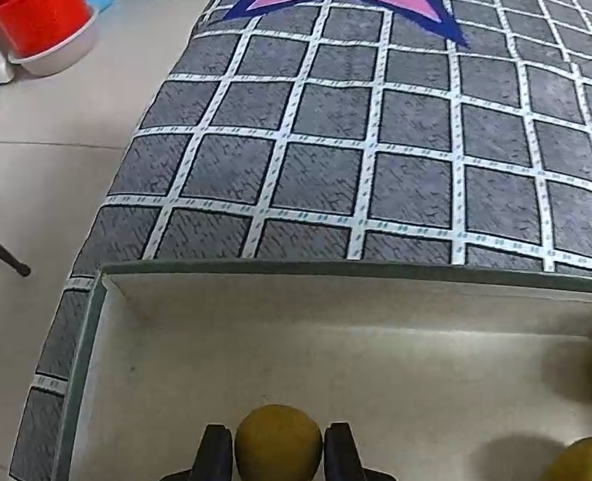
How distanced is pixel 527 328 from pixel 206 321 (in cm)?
11.2

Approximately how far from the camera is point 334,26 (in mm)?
253

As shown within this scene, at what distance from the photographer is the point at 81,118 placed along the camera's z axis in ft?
3.590

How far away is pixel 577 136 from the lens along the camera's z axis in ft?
0.645

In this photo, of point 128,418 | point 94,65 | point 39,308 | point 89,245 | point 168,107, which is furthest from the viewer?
point 94,65

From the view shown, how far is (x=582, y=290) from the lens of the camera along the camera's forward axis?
0.120 m

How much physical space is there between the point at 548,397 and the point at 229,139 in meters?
0.169

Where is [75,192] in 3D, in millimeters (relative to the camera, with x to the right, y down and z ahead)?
(-502, -126, 946)

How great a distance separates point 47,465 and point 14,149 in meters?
1.228

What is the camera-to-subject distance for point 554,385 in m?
0.131

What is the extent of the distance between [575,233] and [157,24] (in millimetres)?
1484

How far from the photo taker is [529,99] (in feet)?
0.694

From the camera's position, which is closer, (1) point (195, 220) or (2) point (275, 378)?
(2) point (275, 378)

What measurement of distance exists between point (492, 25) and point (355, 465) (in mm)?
281

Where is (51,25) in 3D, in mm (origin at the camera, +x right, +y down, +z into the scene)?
(-731, -705, 1133)

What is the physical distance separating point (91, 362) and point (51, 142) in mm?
1159

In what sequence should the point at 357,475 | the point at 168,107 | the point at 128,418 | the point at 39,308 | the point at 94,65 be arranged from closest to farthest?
the point at 357,475 → the point at 128,418 → the point at 168,107 → the point at 39,308 → the point at 94,65

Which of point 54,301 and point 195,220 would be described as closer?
point 195,220

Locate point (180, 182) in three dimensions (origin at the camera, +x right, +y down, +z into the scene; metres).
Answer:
(-0.050, -0.027, 0.191)

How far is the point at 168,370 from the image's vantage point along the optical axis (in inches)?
5.66

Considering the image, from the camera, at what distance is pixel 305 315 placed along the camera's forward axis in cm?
14.3

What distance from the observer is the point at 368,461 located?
0.123 m

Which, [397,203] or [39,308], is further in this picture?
[39,308]
